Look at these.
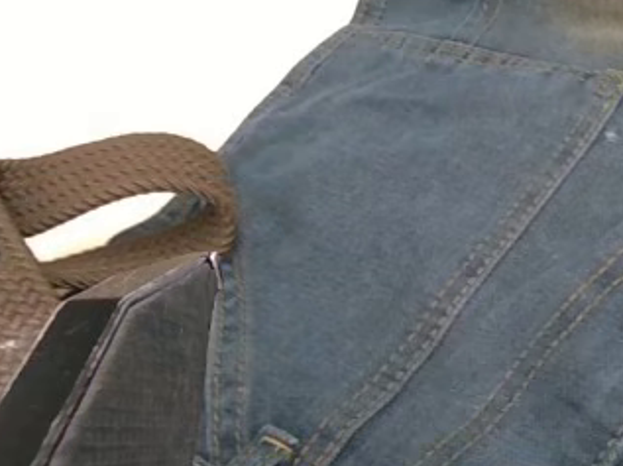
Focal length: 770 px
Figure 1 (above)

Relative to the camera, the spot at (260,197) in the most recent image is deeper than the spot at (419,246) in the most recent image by 4.5 centimetres.
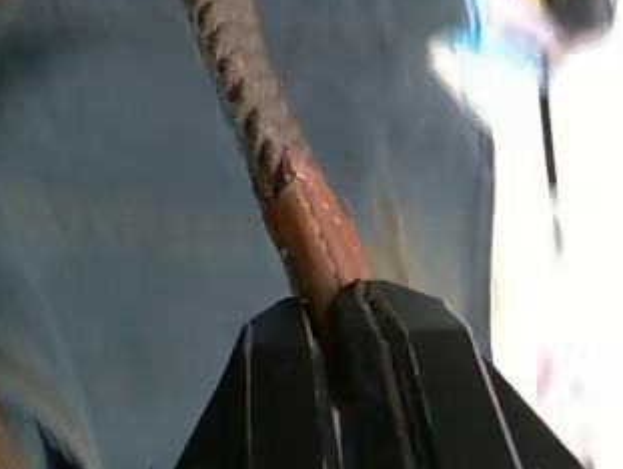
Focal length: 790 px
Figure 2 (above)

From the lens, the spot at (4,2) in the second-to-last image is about 59.4 centimetres away.
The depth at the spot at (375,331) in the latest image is 7.9 centimetres.
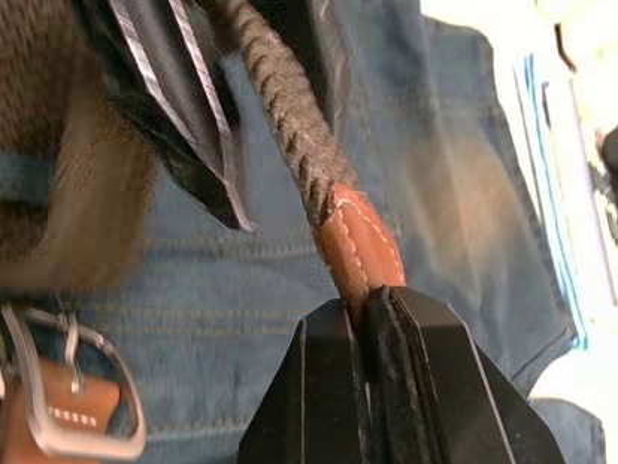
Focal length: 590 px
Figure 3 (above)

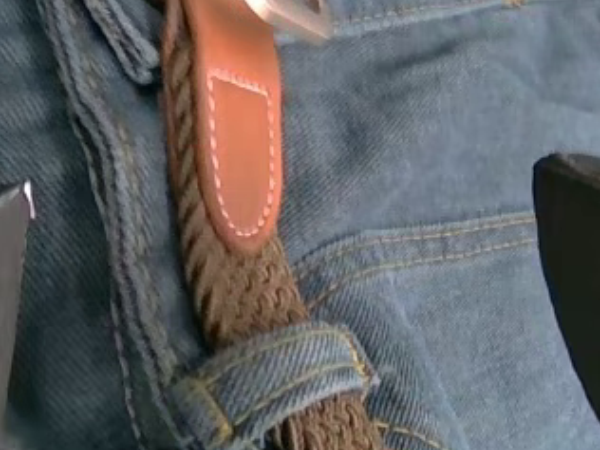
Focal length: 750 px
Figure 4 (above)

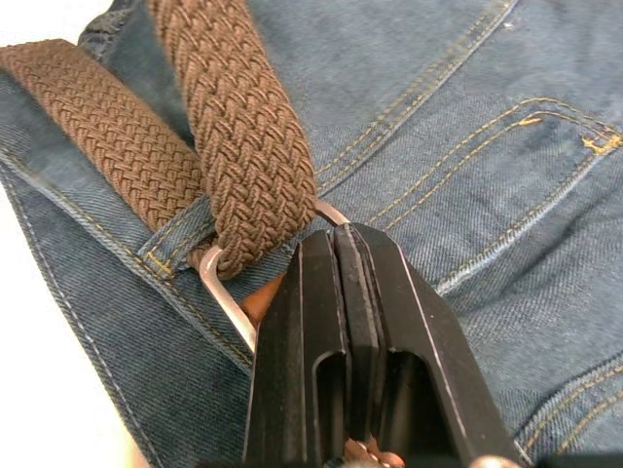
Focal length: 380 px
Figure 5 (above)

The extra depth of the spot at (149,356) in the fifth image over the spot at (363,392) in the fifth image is 4.2 centimetres.
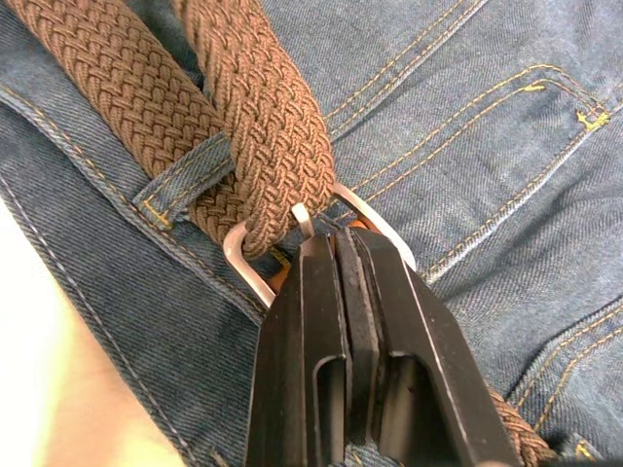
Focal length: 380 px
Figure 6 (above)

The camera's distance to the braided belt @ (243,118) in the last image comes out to 9.2 centimetres.
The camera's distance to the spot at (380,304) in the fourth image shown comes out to 16.3 centimetres.
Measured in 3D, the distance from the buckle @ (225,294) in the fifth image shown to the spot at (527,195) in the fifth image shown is 9.8 centimetres.
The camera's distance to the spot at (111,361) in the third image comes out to 17.1 centimetres.
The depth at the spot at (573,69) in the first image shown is 31.8 centimetres.
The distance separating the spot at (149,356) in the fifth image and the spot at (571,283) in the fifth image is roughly 11.9 centimetres.
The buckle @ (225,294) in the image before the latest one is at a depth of 9.1 centimetres.
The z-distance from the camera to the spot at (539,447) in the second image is 6.5 centimetres.
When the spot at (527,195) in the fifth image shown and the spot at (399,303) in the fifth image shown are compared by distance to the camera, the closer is the spot at (399,303) in the fifth image shown.
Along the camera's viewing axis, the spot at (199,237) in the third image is 21.1 centimetres out.
